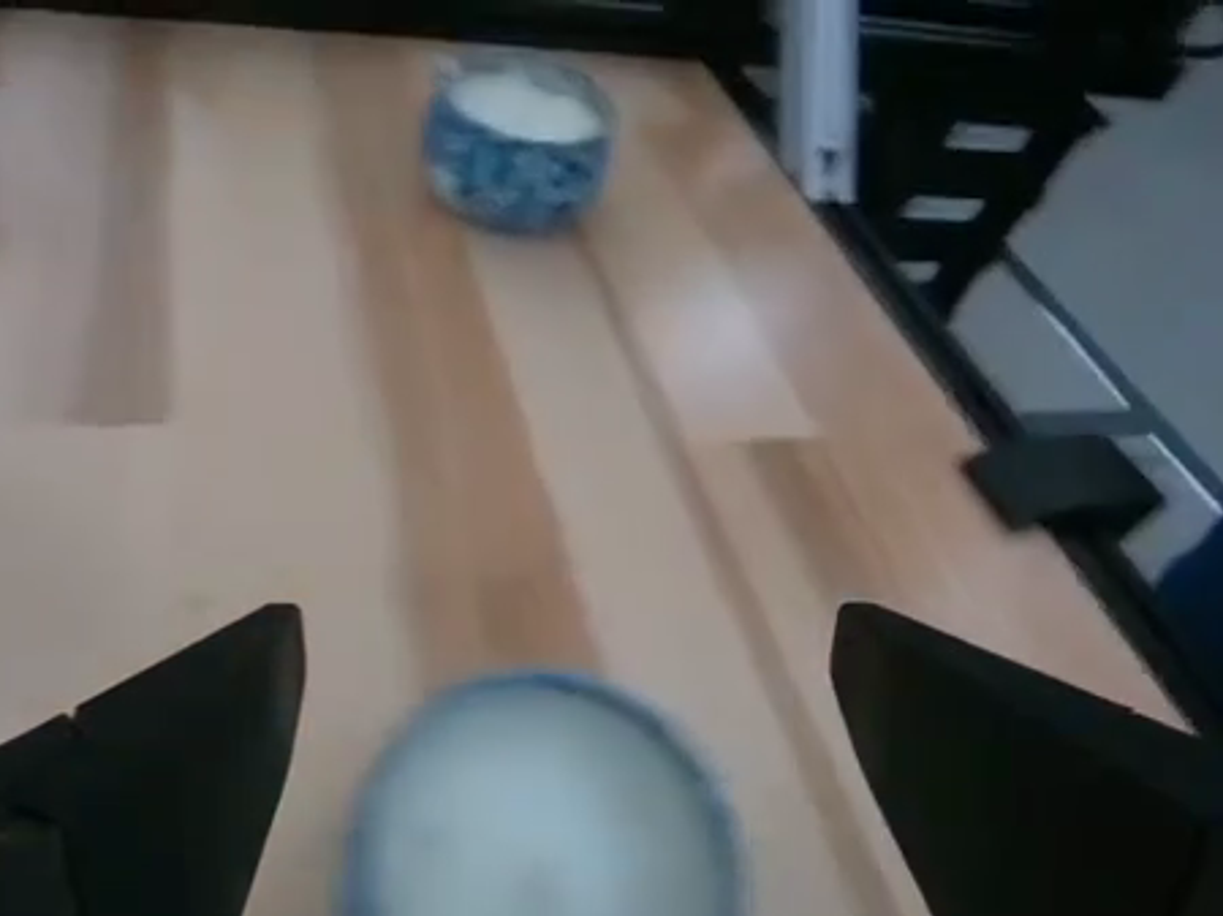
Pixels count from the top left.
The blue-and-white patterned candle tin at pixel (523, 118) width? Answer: 2.5 in.
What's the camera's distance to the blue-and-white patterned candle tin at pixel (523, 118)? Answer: 11.6 in.
